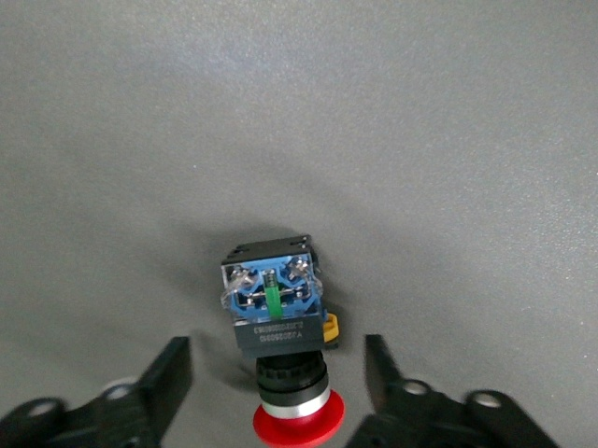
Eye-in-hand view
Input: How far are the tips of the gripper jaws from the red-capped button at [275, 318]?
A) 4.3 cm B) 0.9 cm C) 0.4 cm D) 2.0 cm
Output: A) 4.3 cm
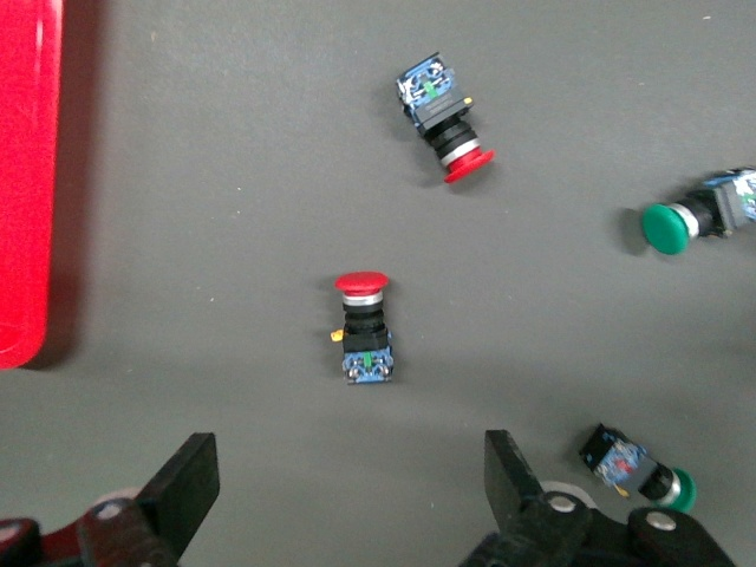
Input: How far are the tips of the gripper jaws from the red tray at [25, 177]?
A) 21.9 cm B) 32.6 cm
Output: B) 32.6 cm
